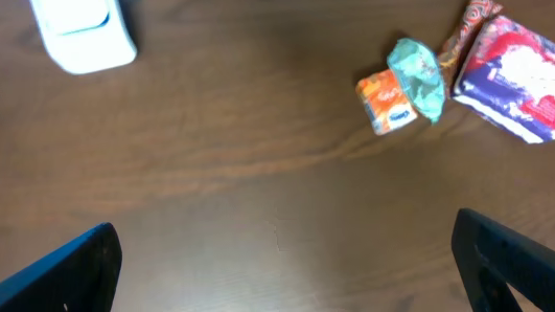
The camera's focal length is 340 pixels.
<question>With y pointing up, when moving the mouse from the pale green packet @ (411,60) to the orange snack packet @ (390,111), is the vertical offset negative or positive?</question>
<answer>negative</answer>
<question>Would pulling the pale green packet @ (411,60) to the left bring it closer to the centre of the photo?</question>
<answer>yes</answer>
